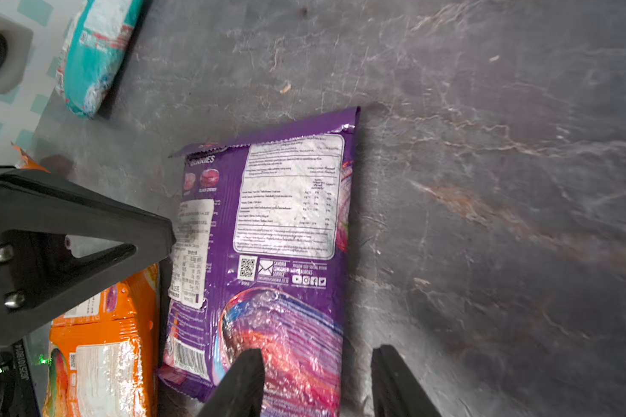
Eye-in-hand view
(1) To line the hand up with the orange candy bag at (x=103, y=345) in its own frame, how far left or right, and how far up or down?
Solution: Shift 157 mm left and 89 mm down.
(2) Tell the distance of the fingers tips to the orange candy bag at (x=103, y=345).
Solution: I'd put it at 198 mm.
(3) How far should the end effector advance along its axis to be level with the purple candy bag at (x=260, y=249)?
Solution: Approx. 65 mm.
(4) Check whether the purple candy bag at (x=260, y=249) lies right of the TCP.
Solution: no
